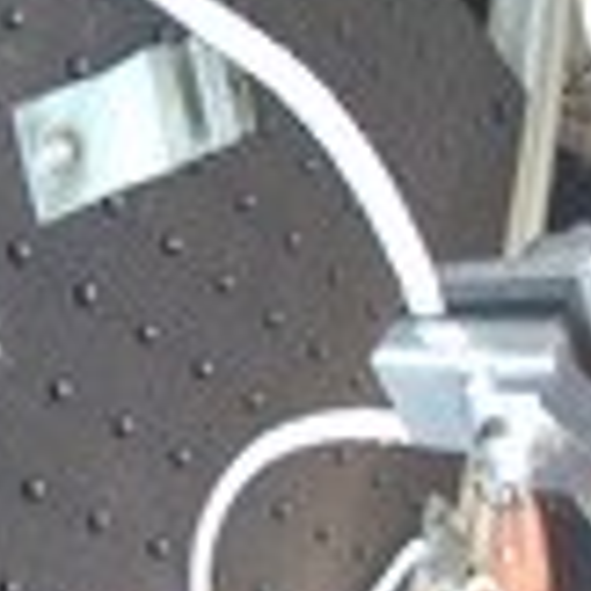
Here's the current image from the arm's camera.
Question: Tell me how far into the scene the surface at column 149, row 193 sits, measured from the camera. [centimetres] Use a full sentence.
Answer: The surface at column 149, row 193 sits 25.9 centimetres from the camera.

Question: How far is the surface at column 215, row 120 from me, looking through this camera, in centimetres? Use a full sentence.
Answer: The estimated depth of the surface at column 215, row 120 from the camera is 24.2 centimetres.

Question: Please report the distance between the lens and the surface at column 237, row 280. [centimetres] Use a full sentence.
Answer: Relative to the camera, the surface at column 237, row 280 sits at a depth of 28.3 centimetres.

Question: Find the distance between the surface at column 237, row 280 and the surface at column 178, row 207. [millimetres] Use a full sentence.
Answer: Measured in 3D, the distance from the surface at column 237, row 280 to the surface at column 178, row 207 is 32 millimetres.

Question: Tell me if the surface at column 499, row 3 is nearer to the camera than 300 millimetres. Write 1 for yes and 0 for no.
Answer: 0

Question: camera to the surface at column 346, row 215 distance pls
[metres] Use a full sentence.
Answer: The surface at column 346, row 215 is at a depth of 0.322 metres.

